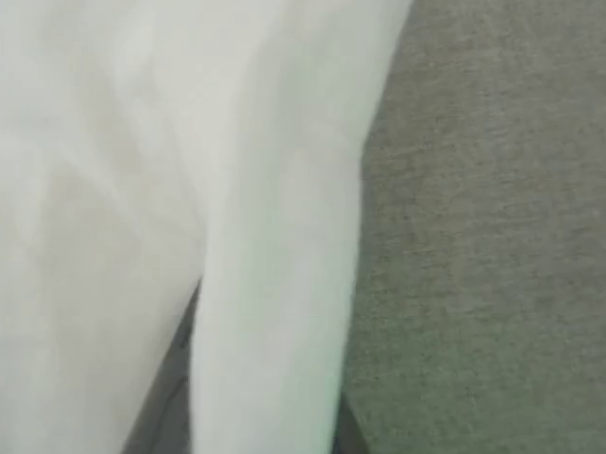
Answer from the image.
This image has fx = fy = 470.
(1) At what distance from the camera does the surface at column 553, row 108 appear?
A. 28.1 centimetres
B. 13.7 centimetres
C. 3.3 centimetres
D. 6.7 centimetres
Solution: B
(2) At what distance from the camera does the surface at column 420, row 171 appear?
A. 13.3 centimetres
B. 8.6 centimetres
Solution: A
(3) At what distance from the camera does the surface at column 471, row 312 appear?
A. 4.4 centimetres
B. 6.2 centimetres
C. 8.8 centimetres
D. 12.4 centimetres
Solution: D
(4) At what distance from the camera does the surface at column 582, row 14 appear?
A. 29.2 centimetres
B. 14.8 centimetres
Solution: B
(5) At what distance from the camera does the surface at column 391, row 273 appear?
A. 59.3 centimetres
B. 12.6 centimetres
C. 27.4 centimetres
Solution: B
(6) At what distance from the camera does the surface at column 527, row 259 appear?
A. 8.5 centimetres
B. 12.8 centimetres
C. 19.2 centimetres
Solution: B
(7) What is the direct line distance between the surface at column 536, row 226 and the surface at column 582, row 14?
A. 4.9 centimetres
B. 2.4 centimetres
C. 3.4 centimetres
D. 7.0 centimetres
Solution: D
